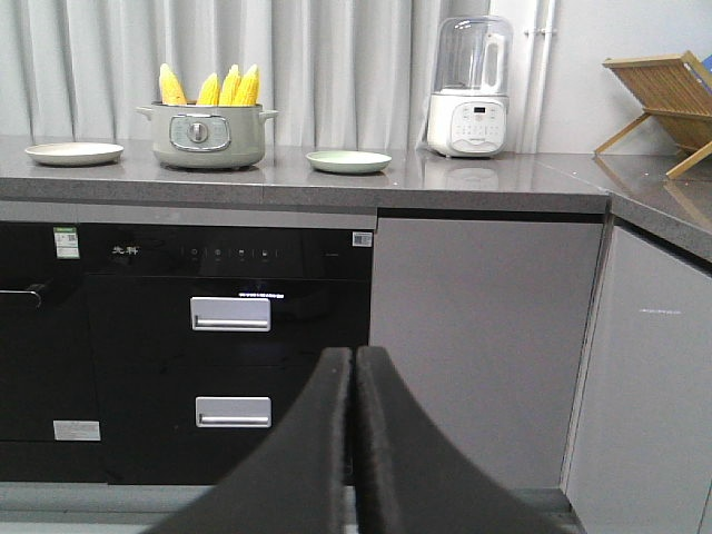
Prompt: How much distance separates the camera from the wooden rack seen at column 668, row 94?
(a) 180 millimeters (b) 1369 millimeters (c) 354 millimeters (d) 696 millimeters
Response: b

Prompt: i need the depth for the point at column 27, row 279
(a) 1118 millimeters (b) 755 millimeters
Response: a

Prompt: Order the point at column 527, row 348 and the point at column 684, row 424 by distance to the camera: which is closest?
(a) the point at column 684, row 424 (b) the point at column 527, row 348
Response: a

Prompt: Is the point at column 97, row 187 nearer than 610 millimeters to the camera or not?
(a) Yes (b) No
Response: b

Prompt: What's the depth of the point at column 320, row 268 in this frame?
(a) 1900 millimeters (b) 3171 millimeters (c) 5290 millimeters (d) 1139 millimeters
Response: d

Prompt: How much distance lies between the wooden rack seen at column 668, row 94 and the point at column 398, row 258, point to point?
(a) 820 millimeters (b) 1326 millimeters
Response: a

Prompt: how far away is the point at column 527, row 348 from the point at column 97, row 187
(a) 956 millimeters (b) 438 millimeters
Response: a

